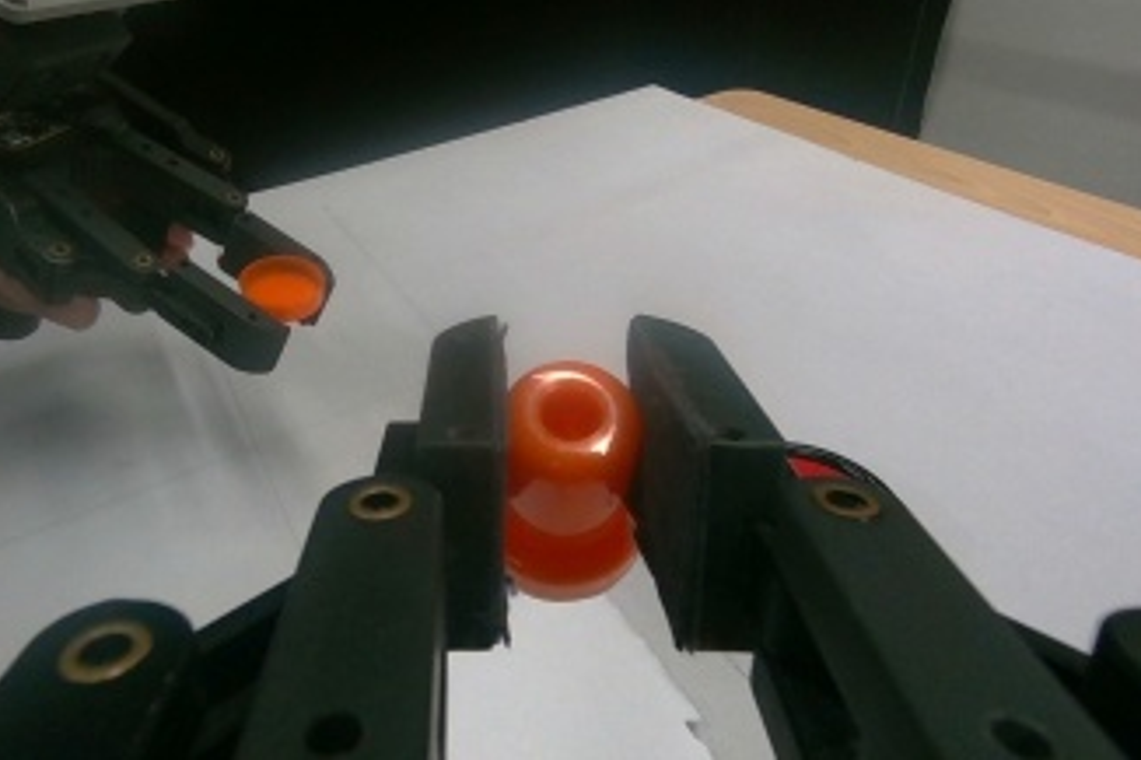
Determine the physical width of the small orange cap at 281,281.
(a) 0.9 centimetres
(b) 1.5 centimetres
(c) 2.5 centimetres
(c)
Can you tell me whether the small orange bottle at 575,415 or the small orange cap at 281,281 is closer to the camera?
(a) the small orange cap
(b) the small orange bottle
(b)
